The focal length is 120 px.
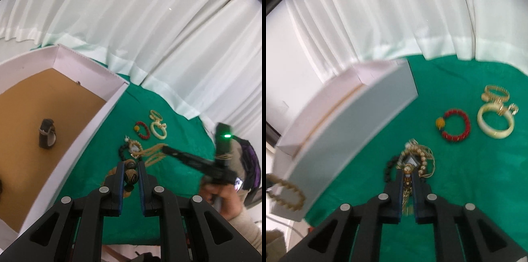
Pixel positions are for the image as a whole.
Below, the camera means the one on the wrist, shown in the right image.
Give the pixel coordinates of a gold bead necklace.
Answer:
(407, 182)

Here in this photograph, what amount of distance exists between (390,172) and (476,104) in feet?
0.746

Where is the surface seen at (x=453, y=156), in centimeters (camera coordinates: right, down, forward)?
(9.0, 4.0, 18.3)

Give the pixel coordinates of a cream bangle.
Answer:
(496, 123)

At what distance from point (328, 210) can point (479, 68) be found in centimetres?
56.4

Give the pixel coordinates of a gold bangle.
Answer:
[496, 94]

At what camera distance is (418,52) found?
1.631 ft

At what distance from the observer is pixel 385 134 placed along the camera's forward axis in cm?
26.5

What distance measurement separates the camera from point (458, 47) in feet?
1.122

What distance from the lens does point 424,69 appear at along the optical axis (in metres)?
0.389

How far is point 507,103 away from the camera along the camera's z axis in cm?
19.1

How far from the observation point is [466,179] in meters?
0.152

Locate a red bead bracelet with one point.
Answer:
(457, 126)

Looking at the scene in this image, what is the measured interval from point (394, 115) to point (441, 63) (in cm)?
28.6

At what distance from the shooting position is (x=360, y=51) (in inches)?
23.95

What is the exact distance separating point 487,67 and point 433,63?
7.88 inches

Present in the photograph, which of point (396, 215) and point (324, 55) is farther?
point (324, 55)

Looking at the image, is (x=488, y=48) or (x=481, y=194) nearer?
(x=481, y=194)

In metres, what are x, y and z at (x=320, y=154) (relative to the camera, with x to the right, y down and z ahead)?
(-0.142, 0.039, 0.194)

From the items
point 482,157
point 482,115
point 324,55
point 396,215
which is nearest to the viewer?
point 396,215

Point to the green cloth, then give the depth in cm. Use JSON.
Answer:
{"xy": [489, 171], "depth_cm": 14.1}

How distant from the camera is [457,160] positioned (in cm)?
17.6
